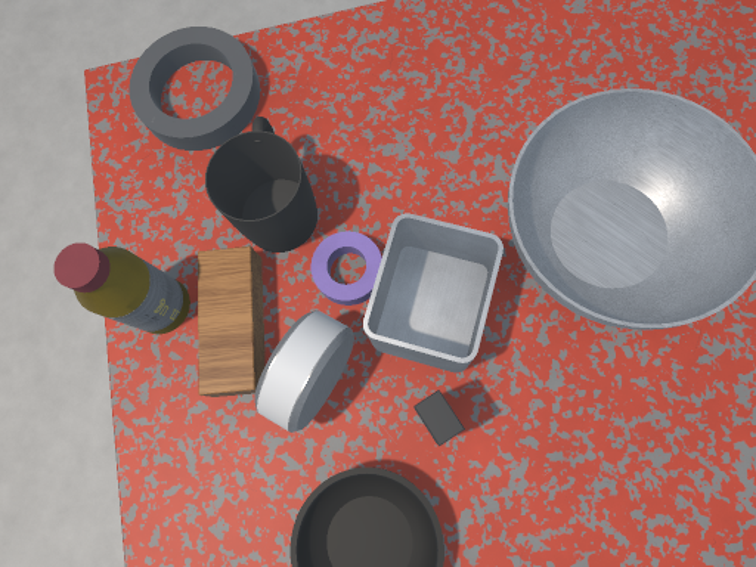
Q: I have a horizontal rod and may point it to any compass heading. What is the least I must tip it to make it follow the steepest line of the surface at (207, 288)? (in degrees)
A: 0 degrees
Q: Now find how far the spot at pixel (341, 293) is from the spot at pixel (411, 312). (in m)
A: 0.058 m
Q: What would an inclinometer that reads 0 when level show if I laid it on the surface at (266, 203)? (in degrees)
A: 0 degrees
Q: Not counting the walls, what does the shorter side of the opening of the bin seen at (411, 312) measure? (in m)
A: 0.074 m
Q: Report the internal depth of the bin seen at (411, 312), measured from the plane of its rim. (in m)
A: 0.066 m
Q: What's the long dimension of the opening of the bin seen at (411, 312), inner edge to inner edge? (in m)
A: 0.087 m
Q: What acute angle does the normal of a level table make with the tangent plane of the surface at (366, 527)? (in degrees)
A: 90 degrees
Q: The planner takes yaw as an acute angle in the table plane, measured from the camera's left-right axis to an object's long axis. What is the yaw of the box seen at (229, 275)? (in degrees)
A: 85 degrees
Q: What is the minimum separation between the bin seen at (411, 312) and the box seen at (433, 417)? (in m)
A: 0.021 m
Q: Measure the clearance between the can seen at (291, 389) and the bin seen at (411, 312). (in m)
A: 0.010 m
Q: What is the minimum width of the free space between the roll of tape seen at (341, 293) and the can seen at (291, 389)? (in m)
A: 0.021 m
